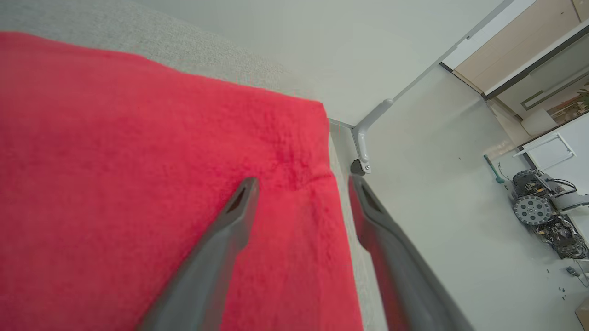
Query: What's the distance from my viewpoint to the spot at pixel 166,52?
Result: around 19.7 cm
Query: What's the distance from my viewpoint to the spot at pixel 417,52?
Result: around 62.1 cm
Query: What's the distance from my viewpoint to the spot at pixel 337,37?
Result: around 56.7 cm
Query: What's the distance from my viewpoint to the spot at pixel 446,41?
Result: around 59.8 cm
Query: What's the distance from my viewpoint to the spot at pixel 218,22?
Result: around 49.5 cm
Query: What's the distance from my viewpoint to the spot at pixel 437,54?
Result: around 62.8 cm
